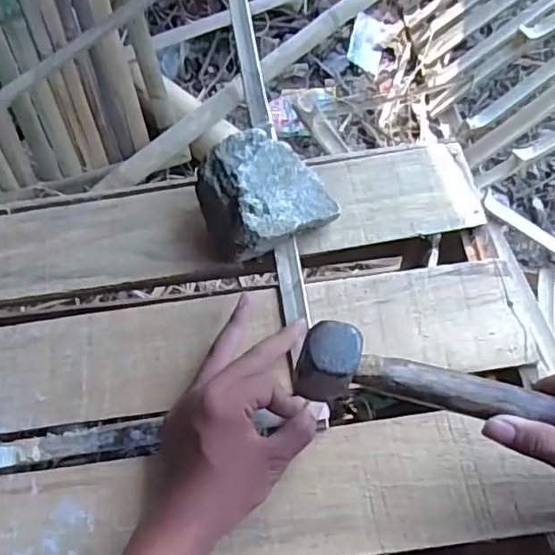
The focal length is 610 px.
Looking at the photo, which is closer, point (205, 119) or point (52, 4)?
point (52, 4)

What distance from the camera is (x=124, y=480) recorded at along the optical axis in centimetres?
45.1

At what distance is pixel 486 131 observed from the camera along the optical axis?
892 mm

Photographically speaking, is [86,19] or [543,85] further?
[543,85]

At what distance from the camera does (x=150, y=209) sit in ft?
1.786

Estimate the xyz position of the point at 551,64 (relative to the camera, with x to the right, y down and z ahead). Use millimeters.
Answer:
(365, -283, 840)

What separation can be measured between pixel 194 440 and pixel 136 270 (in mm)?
183

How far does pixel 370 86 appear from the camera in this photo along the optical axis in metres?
1.009

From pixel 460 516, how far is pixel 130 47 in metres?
0.697

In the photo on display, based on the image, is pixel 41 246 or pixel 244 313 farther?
pixel 41 246

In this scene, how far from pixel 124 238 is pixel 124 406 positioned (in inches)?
6.14

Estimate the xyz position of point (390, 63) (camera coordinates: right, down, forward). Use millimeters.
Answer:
(187, -354, 1031)

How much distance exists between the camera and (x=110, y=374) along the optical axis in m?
0.483

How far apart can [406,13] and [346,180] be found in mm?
641

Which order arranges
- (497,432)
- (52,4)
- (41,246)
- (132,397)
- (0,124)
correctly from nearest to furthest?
(497,432), (132,397), (41,246), (52,4), (0,124)

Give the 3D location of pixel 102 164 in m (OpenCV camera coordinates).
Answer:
(-0.259, -0.167, 0.892)

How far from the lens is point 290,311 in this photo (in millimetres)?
492

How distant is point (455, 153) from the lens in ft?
1.841

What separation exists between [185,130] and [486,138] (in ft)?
1.406

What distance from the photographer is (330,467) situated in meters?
0.446

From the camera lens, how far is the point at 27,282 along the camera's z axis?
52.9cm

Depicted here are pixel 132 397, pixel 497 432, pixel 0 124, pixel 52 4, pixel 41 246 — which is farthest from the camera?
pixel 0 124

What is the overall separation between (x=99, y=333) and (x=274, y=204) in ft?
0.593
